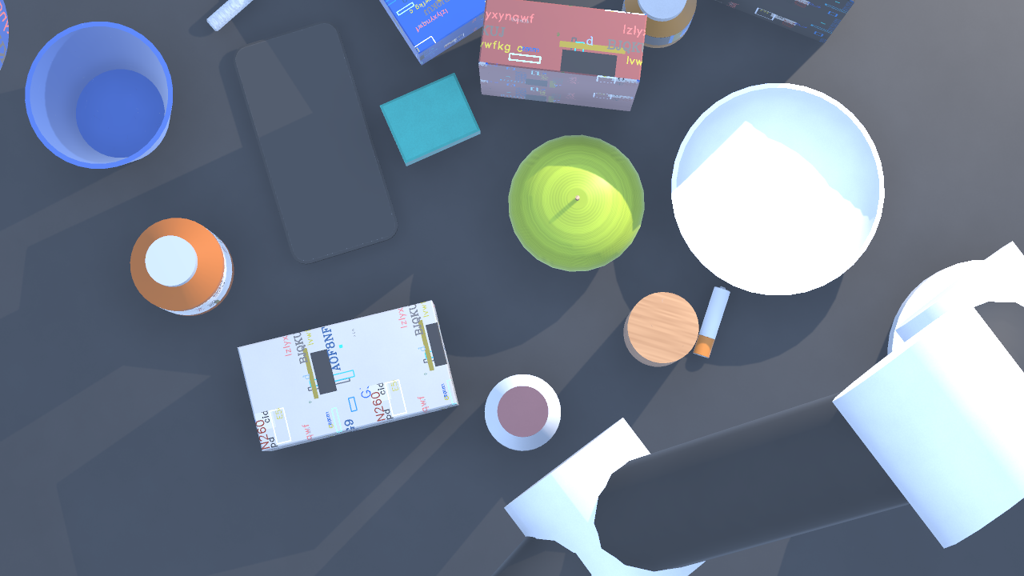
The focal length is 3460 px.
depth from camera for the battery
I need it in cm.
216 cm
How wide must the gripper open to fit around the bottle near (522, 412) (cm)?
4 cm
